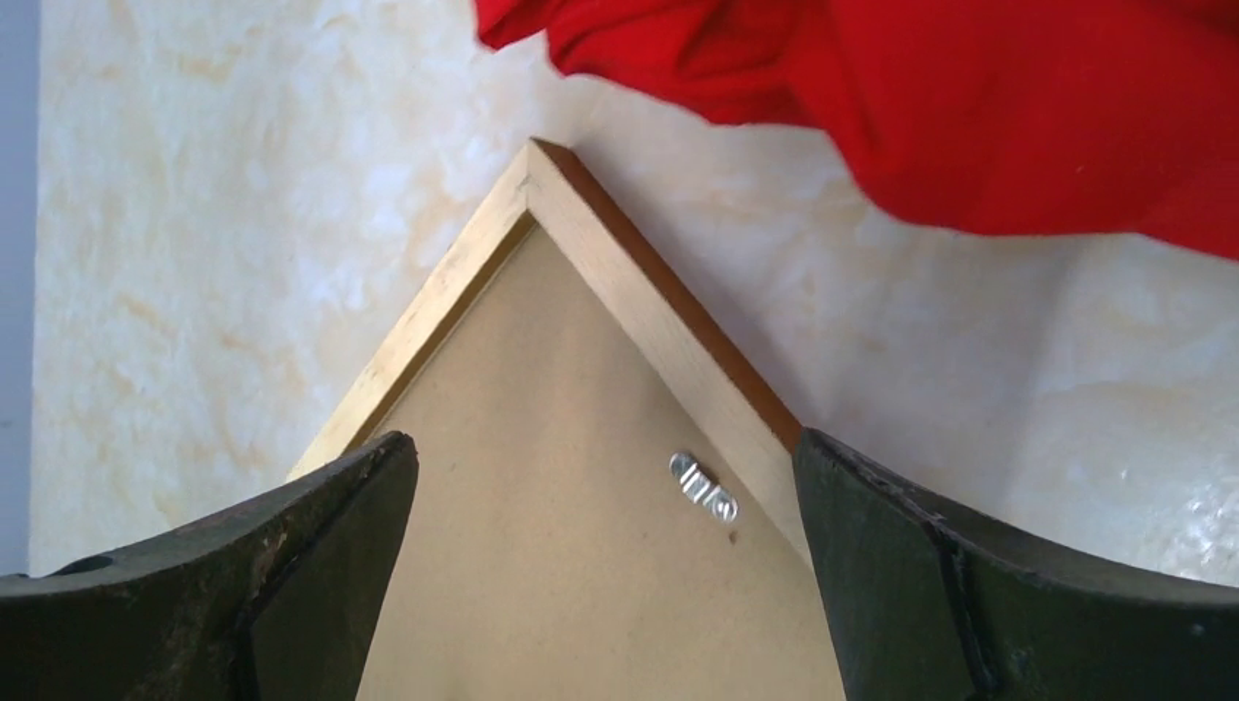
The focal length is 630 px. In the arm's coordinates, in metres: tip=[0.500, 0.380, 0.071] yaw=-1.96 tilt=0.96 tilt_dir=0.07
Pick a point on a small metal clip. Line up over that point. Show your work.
Small metal clip: pixel (703, 492)
Spot straight below the gripper: (668, 423)
Error right in the picture ~ 0.011 m
Error up in the picture ~ -0.018 m
Picture right, in the arm's axes = (cos(yaw), sin(yaw)) = (cos(-1.96), sin(-1.96)) = (-0.379, -0.925)
Picture up, in the arm's axes = (-sin(yaw), cos(yaw)) = (0.925, -0.379)
Move = error right * picture right + error up * picture up = 0.011 * (-0.379, -0.925) + (-0.018) * (0.925, -0.379) = (-0.021, -0.003) m
Goal = tip + move = (0.500, 0.380) + (-0.021, -0.003) = (0.479, 0.377) m
Length of the move = sqrt((-0.021)**2 + (-0.003)**2) = 0.021 m
Lined up before the move (within 0.02 m)? 0.021 >= 0.02, so no
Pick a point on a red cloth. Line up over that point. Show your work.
Red cloth: pixel (1022, 116)
Spot straight below the gripper: (668, 423)
Error right in the picture ~ 0.082 m
Error up in the picture ~ 0.066 m
Picture right, in the arm's axes = (cos(yaw), sin(yaw)) = (cos(-1.96), sin(-1.96)) = (-0.379, -0.925)
Picture up, in the arm's axes = (-sin(yaw), cos(yaw)) = (0.925, -0.379)
Move = error right * picture right + error up * picture up = 0.082 * (-0.379, -0.925) + 0.066 * (0.925, -0.379) = (0.030, -0.101) m
Goal = tip + move = (0.500, 0.380) + (0.030, -0.101) = (0.530, 0.279) m
Length of the move = sqrt(0.030**2 + (-0.101)**2) = 0.105 m
Lined up before the move (within 0.02 m)? 0.105 >= 0.02, so no
